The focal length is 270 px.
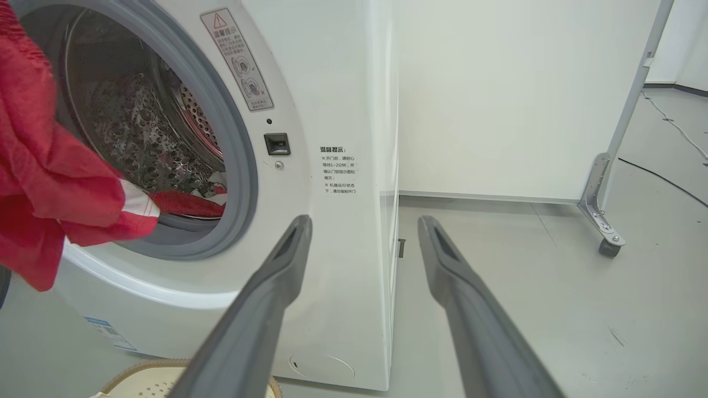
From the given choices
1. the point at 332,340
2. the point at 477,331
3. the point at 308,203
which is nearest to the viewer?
the point at 477,331

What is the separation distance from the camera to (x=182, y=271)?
0.366 meters

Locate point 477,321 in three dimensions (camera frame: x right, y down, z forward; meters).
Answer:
(0.029, 0.030, 0.063)

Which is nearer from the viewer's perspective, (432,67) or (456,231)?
(432,67)

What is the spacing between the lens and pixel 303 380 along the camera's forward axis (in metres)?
0.471

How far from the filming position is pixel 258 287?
0.071 meters

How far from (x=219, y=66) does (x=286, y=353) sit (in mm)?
392

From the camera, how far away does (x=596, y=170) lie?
713mm

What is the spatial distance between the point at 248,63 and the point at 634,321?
0.807 meters

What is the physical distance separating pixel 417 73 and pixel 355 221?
0.555 metres

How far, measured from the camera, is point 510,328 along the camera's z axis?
61 millimetres

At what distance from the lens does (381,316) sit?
12.74 inches

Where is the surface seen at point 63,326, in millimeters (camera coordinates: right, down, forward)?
(-696, 312, 611)

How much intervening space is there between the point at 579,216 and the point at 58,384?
4.431 ft

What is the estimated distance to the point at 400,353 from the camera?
1.661 ft

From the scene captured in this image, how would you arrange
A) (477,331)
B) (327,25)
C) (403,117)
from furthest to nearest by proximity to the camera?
(403,117)
(327,25)
(477,331)

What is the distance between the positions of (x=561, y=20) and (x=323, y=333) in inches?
30.17

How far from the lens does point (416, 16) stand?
1.985ft

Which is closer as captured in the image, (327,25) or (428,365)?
(327,25)

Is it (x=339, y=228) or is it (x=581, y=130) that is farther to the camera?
(x=581, y=130)

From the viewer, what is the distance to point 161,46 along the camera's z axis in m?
0.204

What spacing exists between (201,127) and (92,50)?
25.5cm

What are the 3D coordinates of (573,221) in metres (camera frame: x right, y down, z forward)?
(0.659, 0.074, 0.786)
